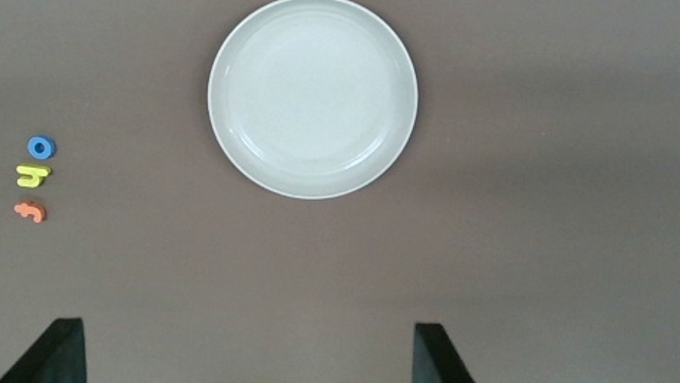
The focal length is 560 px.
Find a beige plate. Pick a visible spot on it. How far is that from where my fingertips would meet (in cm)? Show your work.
Where the fingertips would meet: pixel (254, 334), depth ~ 16.4 cm
Beige plate: pixel (312, 97), depth ~ 54.9 cm
Ahead = object depth - fingertip depth = 54.9 - 16.4 = 38.5 cm
Right of the fingertips ~ 3.2 cm
Down from the fingertips ~ -9.2 cm
Total distance = sqrt(ahead**2 + right**2 + down**2) = sqrt(38.5**2 + 3.2**2 + (-9.2)**2) = 39.7 cm
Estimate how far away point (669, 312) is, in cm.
59.8
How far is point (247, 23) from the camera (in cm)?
51.5
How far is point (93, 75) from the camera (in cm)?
56.1
